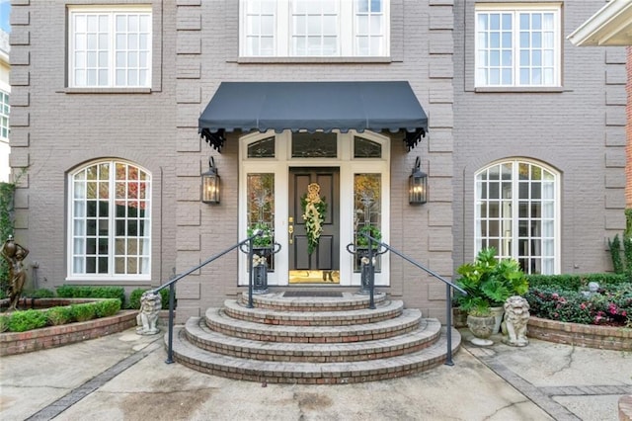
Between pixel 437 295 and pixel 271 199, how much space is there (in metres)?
3.30

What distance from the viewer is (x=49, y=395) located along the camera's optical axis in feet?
12.4

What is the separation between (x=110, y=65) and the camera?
7121 mm

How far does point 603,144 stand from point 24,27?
1203 cm

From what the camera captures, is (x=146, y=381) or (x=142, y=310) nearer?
(x=146, y=381)

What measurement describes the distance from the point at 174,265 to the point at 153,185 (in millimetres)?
1678

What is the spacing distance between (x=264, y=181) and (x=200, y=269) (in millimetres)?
1870

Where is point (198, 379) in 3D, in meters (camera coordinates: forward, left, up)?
(4.11, 1.38, -1.99)

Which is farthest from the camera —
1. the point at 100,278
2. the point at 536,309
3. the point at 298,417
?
the point at 100,278

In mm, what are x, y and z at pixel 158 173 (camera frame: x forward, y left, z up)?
(7098, 3201, 753)

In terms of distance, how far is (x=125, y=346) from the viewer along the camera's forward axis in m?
5.27

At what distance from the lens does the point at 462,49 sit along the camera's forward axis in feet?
23.3

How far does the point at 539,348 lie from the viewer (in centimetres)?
514

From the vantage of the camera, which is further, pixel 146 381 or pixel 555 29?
pixel 555 29

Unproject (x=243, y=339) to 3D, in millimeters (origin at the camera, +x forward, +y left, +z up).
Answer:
(4766, 990, -1758)

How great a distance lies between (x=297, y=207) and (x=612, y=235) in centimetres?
641

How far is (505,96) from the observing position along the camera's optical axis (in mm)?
7070

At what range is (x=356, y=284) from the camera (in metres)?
6.09

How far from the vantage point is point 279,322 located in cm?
493

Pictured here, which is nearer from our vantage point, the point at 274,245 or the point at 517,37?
the point at 274,245

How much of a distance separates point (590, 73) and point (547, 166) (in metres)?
2.03

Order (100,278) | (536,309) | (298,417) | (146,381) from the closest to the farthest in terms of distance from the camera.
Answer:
(298,417)
(146,381)
(536,309)
(100,278)

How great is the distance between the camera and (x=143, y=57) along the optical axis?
7.18 m
